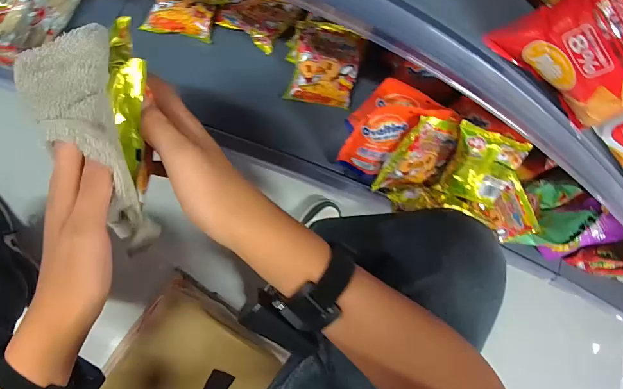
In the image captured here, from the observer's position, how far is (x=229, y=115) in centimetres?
67.8

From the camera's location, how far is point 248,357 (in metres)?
0.492

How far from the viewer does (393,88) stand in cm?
57.7

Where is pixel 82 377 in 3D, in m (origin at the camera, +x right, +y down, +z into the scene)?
(-0.188, 0.147, 0.258)

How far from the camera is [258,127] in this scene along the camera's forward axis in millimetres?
693

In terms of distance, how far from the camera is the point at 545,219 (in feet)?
2.332

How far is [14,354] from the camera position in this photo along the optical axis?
0.190 m

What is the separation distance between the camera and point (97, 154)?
19.8 cm

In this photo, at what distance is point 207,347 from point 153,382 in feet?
0.292

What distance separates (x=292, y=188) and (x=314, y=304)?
0.587 meters

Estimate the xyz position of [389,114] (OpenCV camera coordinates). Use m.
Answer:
(0.117, -0.122, 0.577)

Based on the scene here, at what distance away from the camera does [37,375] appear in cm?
19.3

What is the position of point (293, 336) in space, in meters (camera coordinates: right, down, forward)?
(-0.013, 0.115, 0.306)

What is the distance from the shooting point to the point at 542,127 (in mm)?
372
